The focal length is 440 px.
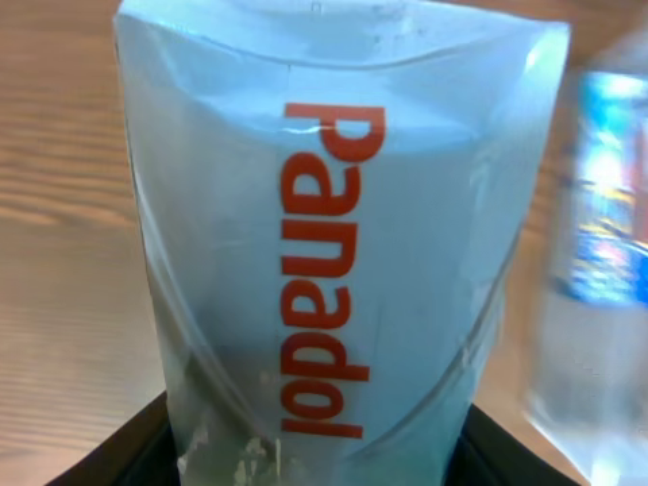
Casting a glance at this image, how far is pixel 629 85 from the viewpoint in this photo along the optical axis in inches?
13.32

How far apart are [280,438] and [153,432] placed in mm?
21

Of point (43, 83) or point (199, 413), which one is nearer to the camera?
point (199, 413)

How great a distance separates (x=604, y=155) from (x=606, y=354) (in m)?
0.171

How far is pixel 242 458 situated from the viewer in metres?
0.066

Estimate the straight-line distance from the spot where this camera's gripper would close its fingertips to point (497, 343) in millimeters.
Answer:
318

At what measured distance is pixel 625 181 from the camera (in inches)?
12.86

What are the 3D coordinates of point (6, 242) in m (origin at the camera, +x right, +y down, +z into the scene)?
(-0.246, -0.001, 0.324)

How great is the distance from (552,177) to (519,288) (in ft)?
0.304

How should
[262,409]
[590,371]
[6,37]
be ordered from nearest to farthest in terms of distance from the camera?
1. [262,409]
2. [6,37]
3. [590,371]

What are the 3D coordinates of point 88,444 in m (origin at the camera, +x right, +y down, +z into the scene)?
(-0.189, 0.162, 0.339)

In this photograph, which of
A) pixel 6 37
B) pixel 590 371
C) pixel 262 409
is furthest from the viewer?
pixel 590 371

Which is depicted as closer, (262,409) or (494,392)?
(262,409)

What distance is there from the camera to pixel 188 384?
62 mm

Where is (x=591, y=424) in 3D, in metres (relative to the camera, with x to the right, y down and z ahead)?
(0.229, 0.155, 0.384)

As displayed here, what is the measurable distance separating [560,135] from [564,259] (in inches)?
3.83

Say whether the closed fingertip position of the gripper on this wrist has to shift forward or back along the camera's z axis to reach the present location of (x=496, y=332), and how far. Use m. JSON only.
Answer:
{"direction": "forward", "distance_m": 0.276}

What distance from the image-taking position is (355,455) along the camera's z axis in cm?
6.4

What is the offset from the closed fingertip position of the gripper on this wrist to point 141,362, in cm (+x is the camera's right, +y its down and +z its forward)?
(-13.9, 6.1, 24.5)

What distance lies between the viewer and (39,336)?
13.01 inches

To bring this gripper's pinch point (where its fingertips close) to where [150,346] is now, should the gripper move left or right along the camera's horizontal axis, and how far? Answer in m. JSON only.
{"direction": "left", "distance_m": 0.132}

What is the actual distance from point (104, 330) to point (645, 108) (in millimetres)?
440

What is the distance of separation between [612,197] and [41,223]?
42.8cm

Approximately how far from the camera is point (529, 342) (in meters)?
0.374

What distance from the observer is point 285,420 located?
2.41 inches

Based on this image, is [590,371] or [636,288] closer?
[636,288]

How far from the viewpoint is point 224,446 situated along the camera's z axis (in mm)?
66
